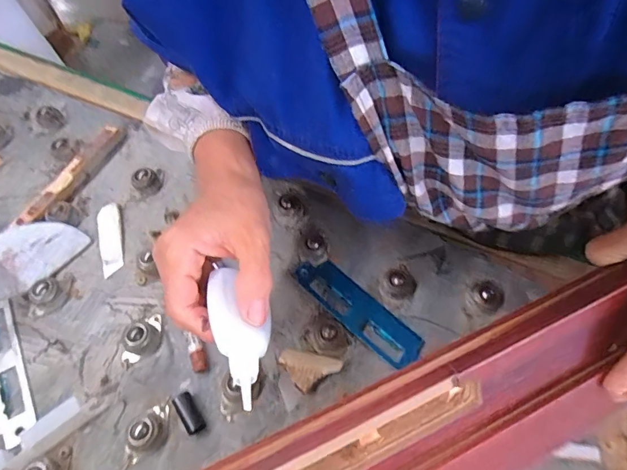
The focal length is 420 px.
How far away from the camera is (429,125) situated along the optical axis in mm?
227

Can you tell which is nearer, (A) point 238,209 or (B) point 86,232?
(A) point 238,209

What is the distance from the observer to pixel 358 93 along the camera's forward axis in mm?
229

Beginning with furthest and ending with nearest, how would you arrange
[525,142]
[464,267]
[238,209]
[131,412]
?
[464,267]
[131,412]
[238,209]
[525,142]

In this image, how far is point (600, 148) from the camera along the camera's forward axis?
20.3cm

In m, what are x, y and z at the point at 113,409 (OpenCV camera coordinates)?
(-0.162, 0.142, 0.350)

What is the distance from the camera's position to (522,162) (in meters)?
0.213

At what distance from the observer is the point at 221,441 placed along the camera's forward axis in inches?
13.09

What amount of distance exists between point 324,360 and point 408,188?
165mm

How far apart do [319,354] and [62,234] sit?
0.276m

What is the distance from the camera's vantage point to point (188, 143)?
0.335 metres

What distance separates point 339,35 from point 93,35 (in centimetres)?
227.8

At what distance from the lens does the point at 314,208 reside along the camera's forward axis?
0.437 m

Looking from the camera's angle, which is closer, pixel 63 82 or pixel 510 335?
pixel 510 335

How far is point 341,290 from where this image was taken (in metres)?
0.391

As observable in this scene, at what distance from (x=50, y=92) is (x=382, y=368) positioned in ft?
1.690

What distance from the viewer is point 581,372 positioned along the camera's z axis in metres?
0.264

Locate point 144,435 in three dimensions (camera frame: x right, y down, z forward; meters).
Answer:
(-0.128, 0.153, 0.325)

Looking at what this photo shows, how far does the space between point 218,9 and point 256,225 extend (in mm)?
126

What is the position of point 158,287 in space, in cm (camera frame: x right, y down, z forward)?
(-14.5, 5.0, 40.2)

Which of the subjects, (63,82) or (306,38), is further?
(63,82)

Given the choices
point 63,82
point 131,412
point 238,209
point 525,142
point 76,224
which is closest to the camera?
point 525,142

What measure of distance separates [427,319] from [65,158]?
0.419m
